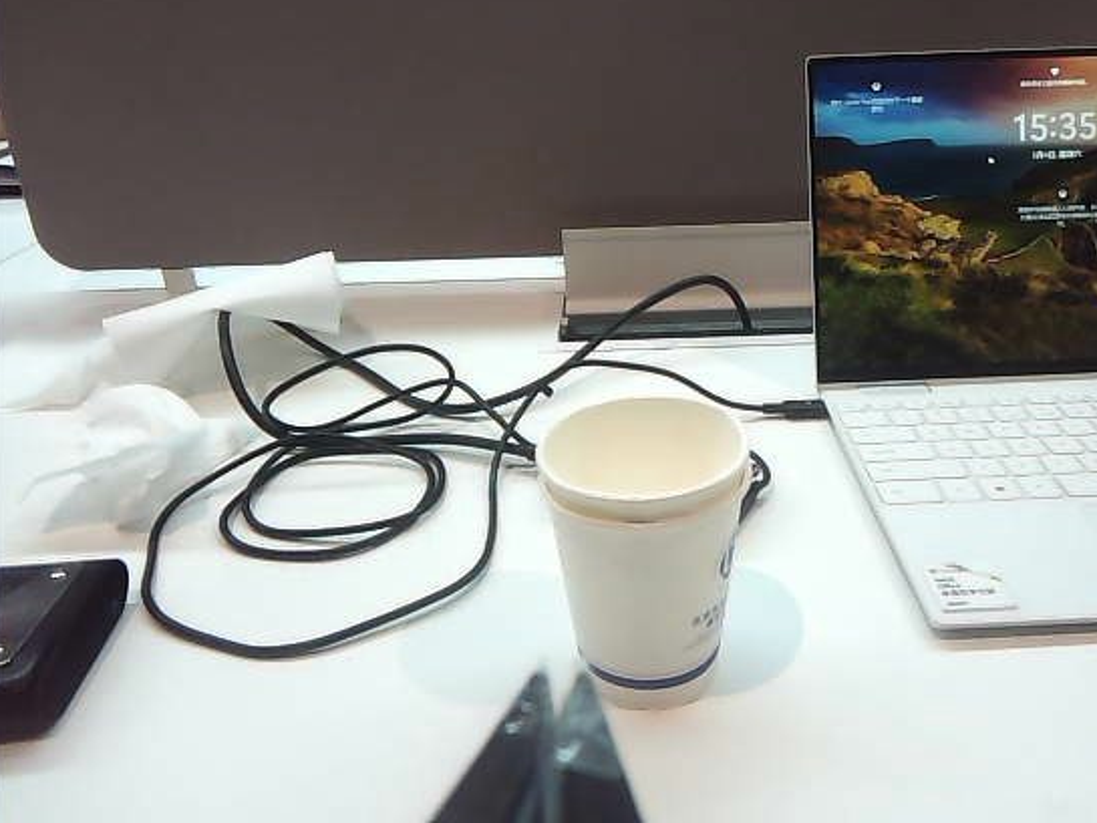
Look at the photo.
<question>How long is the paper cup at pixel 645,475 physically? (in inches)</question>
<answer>About 4.3 inches.</answer>
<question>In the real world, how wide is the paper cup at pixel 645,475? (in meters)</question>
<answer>About 0.059 meters.</answer>
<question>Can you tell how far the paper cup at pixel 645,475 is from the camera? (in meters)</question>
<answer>About 0.346 meters.</answer>
